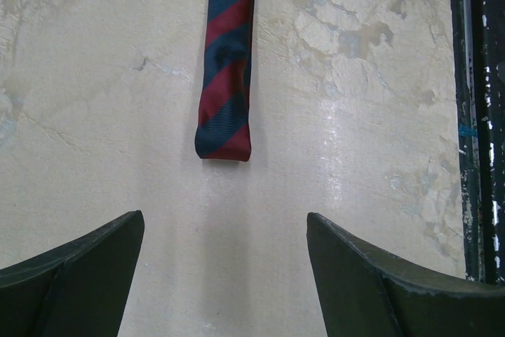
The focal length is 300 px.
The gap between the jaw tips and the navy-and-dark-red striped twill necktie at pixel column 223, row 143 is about 6.3 cm.
